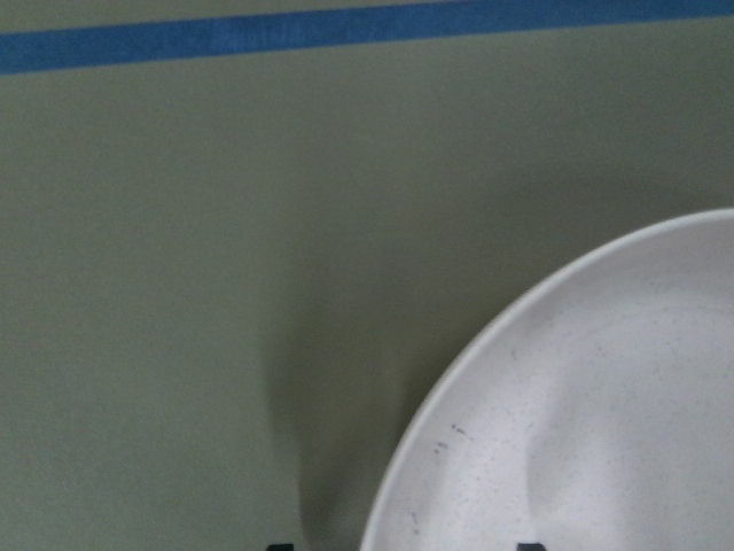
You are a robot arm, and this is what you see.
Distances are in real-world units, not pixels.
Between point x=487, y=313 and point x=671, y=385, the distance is 62 millimetres.
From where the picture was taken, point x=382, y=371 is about 164 millimetres away.
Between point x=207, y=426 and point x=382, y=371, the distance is 54 millimetres.
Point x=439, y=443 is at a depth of 152 millimetres.
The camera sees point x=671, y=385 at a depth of 168 millimetres.
